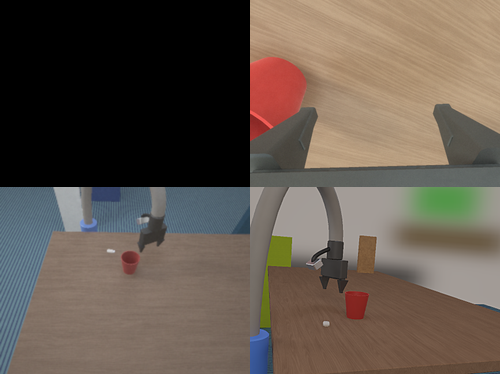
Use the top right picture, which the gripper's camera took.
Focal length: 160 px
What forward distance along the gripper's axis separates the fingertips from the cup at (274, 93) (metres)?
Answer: 0.017
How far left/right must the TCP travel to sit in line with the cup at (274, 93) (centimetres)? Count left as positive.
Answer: +7.6
